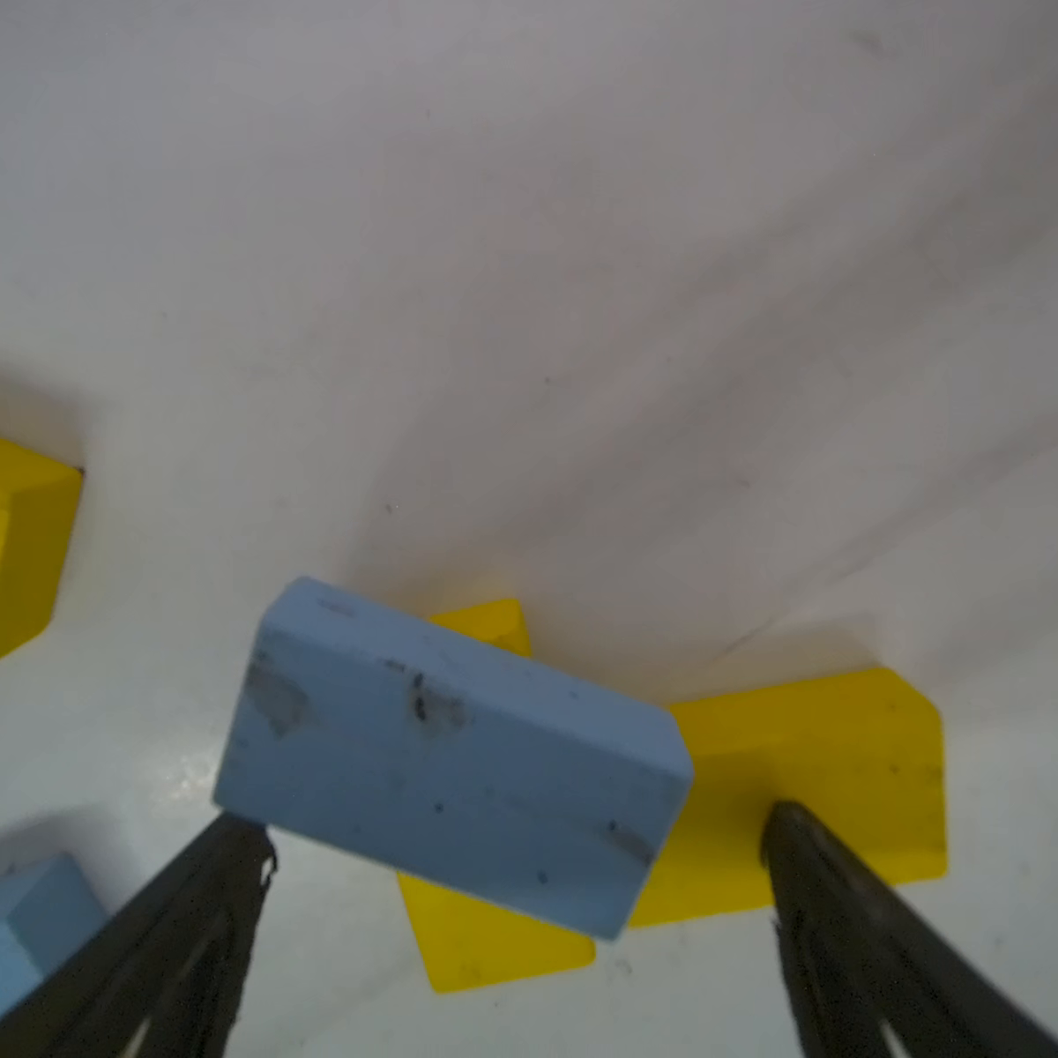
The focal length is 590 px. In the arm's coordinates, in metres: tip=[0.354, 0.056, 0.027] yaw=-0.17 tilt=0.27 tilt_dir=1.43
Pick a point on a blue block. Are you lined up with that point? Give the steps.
Blue block: pixel (426, 751)
Spot straight below the gripper: (513, 771)
Offset right in the picture ≈ -0.012 m
Offset up in the picture ≈ 0.026 m
Picture right, in the arm's axes = (cos(yaw), sin(yaw)) = (cos(-0.17), sin(-0.17)) = (0.986, -0.169)
Picture up, in the arm's axes = (-sin(yaw), cos(yaw)) = (0.169, 0.986)
Move = offset right × picture right + offset up × picture up = -0.012 × (0.986, -0.169) + 0.026 × (0.169, 0.986) = (-0.007, 0.028) m
New position = tip + move = (0.354, 0.056) + (-0.007, 0.028) = (0.347, 0.084) m
Distance to move = √((-0.007)² + 0.028²) = 0.029 m
Lined up (within 0.02 m)? 0.029 ≥ 0.02, so no
